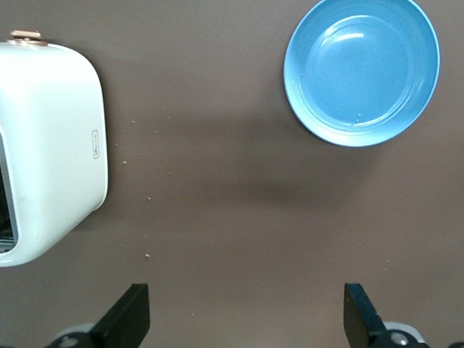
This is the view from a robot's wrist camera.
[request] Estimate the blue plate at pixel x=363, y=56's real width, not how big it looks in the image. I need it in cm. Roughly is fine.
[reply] ~20 cm.
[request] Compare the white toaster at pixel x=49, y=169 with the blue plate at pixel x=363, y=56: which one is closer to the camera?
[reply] The white toaster.
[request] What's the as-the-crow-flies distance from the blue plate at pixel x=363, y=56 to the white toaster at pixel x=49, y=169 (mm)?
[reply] ~389 mm.
